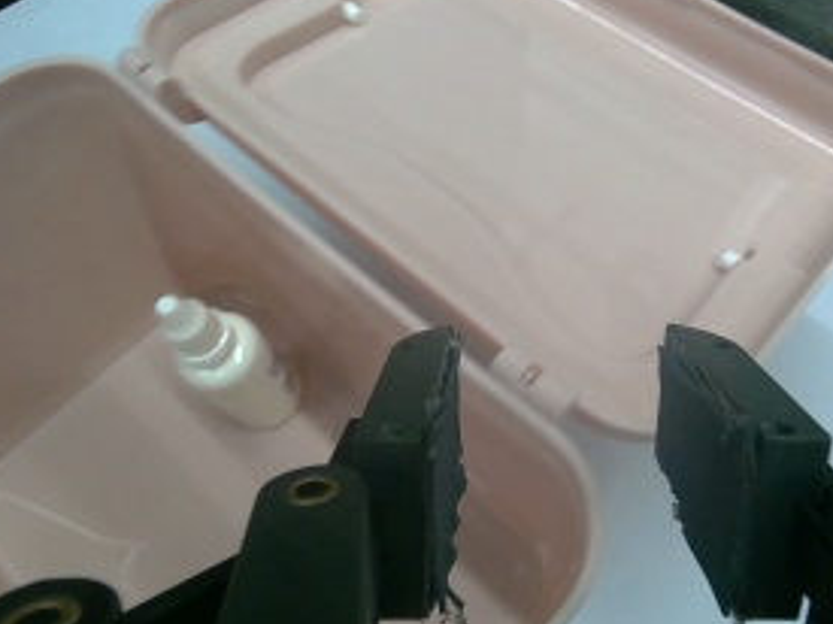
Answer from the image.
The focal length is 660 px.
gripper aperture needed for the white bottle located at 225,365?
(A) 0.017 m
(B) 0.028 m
B

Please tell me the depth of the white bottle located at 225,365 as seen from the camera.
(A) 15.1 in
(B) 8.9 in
B

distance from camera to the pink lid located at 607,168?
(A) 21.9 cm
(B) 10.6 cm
A

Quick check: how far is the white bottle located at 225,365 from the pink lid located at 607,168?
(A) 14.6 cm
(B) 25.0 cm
A

